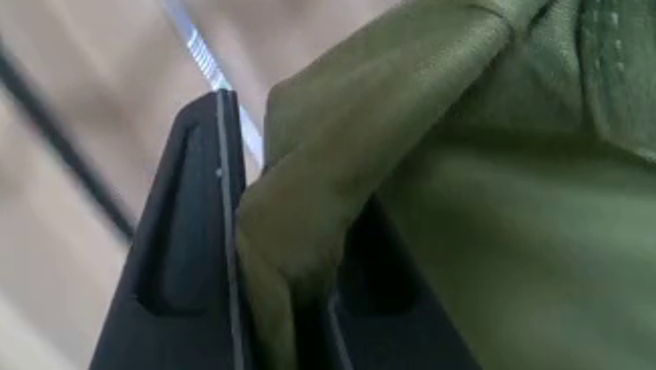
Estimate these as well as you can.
* **closer: pixel 95,288 or pixel 7,206:** Pixel 7,206
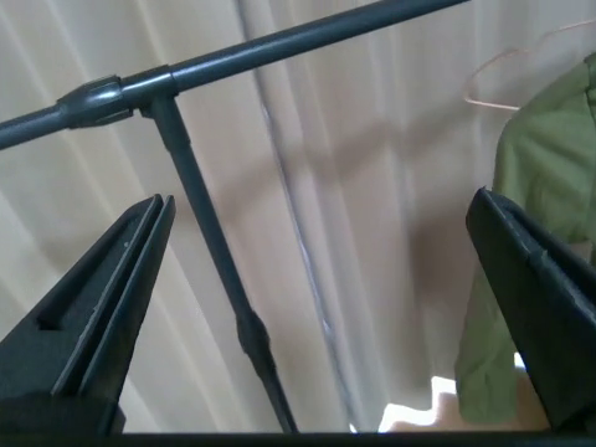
* **closer: pixel 532,169 or pixel 185,32:** Pixel 532,169
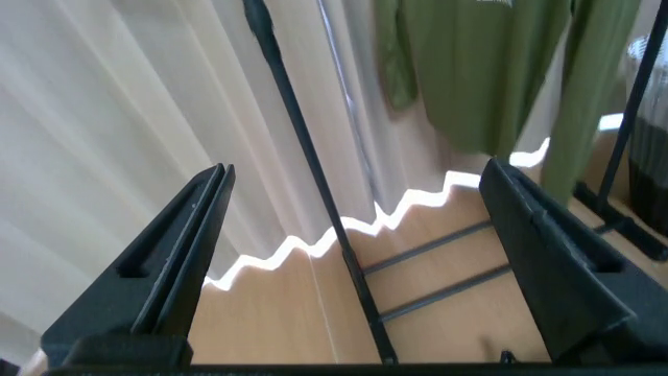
* **closer: pixel 21,328 or pixel 243,179:** Pixel 243,179
